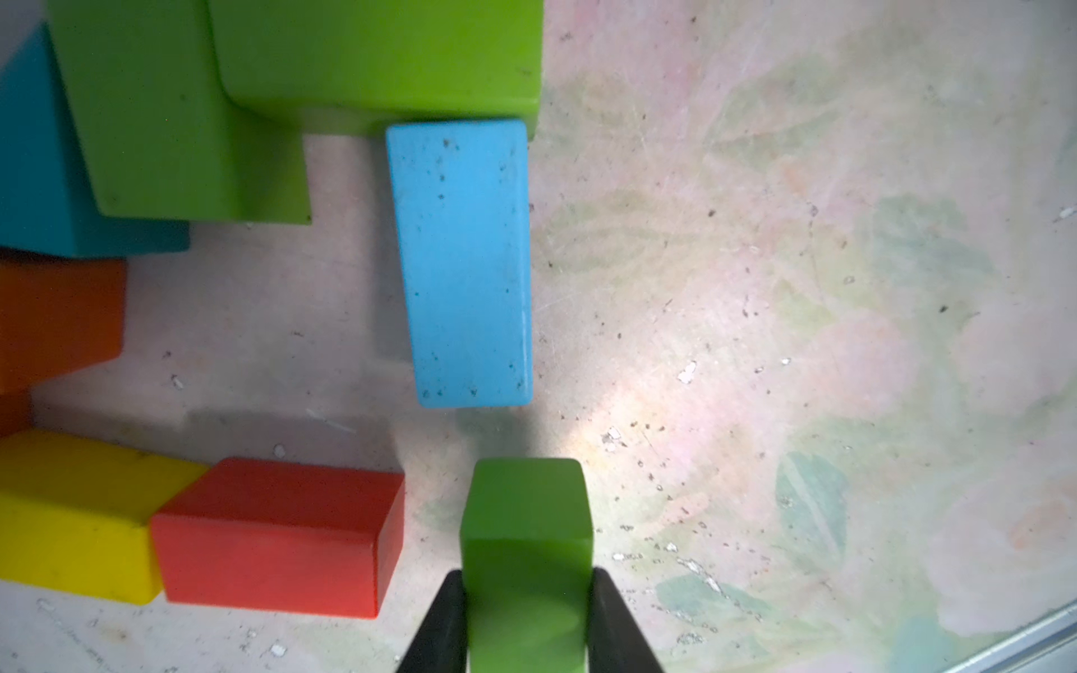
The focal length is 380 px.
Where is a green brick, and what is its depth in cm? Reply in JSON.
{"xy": [525, 529], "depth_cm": 8.2}
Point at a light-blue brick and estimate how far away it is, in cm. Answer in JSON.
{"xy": [458, 164], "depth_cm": 7.4}
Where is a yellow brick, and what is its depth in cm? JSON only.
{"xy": [84, 492], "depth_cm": 10.6}
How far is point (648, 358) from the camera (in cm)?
11.7
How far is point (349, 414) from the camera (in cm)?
12.1
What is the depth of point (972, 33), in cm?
9.4
